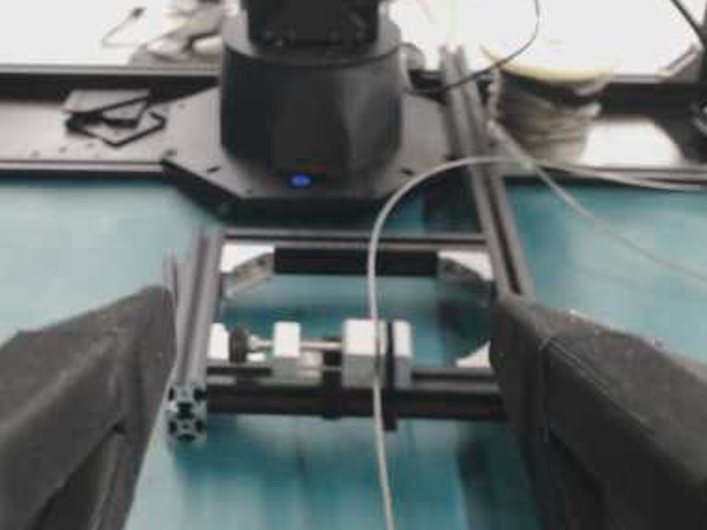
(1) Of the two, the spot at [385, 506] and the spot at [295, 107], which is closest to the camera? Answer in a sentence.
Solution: The spot at [385, 506] is nearer the lens.
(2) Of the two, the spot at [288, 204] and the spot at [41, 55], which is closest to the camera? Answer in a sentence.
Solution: The spot at [288, 204] is nearer the lens.
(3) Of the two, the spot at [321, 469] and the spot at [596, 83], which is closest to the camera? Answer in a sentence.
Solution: The spot at [321, 469] is nearer the lens.
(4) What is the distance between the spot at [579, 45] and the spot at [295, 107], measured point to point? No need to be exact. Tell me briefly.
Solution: approx 227 mm
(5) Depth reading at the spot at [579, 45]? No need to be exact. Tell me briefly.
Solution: Roughly 861 mm.
